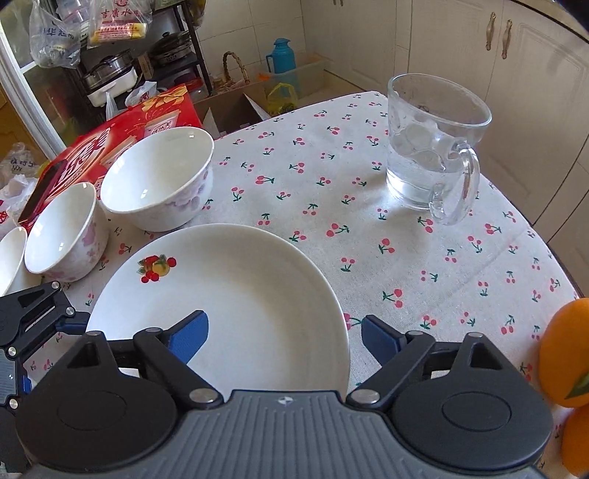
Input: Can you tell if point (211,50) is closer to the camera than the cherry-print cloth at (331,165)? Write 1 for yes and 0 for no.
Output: 0
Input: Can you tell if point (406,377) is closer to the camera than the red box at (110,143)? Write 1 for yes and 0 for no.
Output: 1
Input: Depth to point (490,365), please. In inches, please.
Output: 2.5
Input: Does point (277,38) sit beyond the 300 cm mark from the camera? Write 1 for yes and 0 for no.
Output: 0
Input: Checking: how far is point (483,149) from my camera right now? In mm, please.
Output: 736
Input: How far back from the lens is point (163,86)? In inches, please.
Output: 42.8
